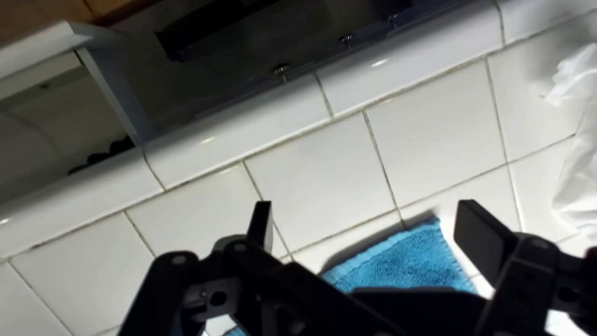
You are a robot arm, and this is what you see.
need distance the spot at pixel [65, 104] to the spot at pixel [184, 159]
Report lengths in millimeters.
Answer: 256 millimeters
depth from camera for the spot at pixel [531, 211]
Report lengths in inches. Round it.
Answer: 13 inches
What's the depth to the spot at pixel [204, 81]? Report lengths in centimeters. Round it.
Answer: 115 centimeters
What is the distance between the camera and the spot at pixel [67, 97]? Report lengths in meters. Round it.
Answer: 0.43 meters
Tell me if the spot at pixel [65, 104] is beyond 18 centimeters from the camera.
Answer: Yep
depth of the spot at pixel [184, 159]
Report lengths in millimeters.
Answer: 281 millimeters
